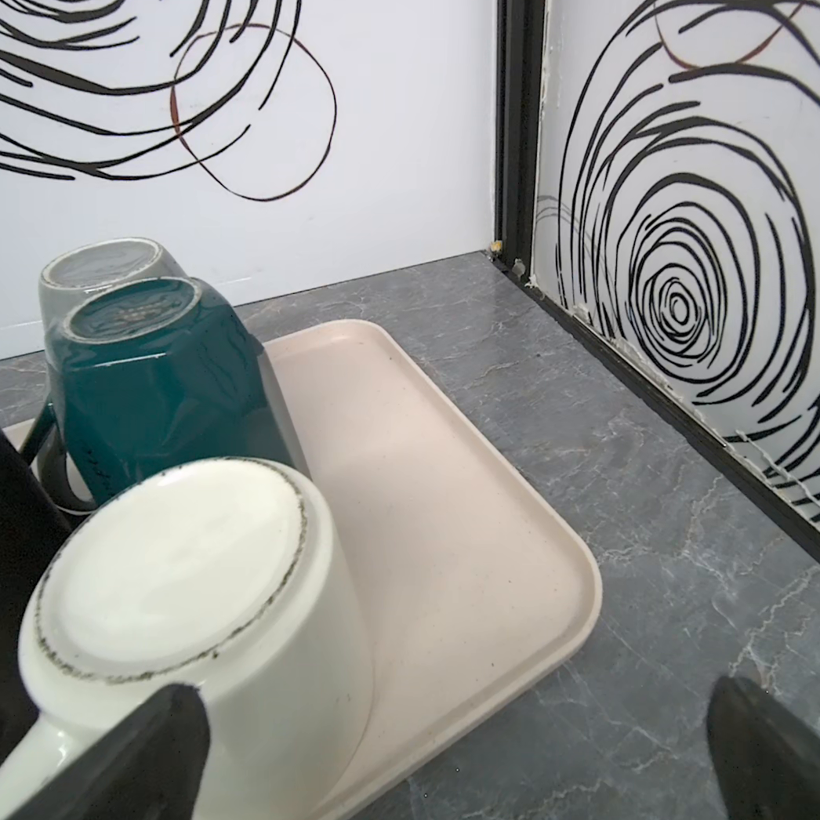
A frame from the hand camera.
[request] my fingertips and the dark teal mug at [165, 393], less than 75 mm apart? (yes/no)
[reply] No
[request] Could you work out how far sideways the hand has to go to line up with the beige tray at [479, 582]? Use millimetres. Roughly is fine.
[reply] 9 mm to the right
[request] teleop check: sideways distance from claw to the white mug at [197, 586]? Use millimetres. Roughly is fine.
[reply] 68 mm to the left
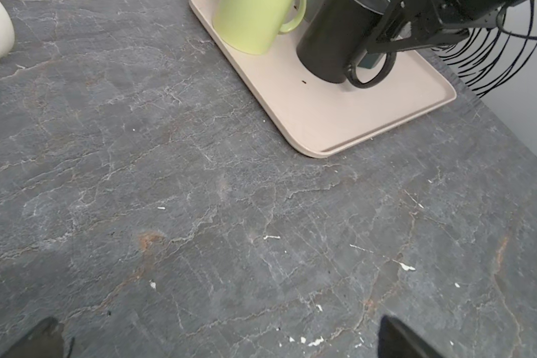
[request] my fingertips and the tray at [327, 117], less than 200 mm apart? (yes/no)
[reply] No
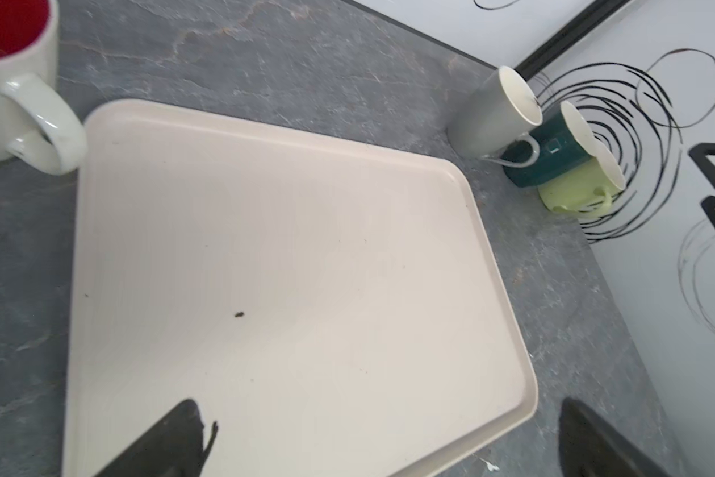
[request] my fingertips and the beige rounded plastic tray at [290, 288], less than 100 mm apart? (yes/no)
[reply] No
